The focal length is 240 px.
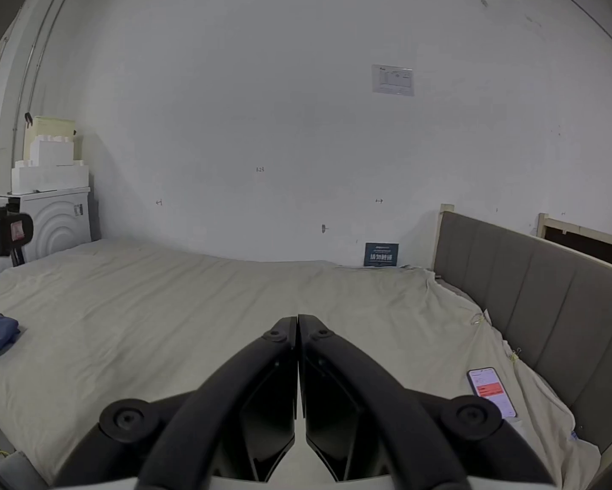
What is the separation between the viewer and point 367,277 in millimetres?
1048

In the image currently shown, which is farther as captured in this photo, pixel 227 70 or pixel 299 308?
pixel 227 70

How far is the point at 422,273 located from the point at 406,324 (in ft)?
1.466

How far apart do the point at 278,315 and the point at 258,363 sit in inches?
26.76

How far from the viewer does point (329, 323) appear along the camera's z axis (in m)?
0.694

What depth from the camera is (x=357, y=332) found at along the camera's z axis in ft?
2.143

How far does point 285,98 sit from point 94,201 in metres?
1.518

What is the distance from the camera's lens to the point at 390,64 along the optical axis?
96.4 centimetres

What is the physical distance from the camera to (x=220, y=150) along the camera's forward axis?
45.47 inches

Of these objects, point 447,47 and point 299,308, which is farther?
point 447,47

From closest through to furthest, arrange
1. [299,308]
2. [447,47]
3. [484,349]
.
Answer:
[484,349] < [299,308] < [447,47]

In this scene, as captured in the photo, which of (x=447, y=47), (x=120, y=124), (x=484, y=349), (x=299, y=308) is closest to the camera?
(x=484, y=349)

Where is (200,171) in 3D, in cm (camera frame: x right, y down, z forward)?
(-57.6, -38.5, 119.2)

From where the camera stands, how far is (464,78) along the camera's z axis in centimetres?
93.1

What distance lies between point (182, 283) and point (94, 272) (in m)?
0.439

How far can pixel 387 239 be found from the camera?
3.959ft

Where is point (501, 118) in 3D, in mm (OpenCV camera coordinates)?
(1148, -684, 962)

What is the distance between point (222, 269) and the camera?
1.057m

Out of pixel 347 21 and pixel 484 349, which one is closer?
pixel 484 349

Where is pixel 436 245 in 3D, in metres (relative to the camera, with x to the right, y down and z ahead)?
(0.690, 0.017, 1.174)

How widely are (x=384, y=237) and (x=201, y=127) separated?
1144mm

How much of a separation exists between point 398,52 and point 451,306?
123.4 centimetres

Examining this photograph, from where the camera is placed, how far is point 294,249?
1257 millimetres
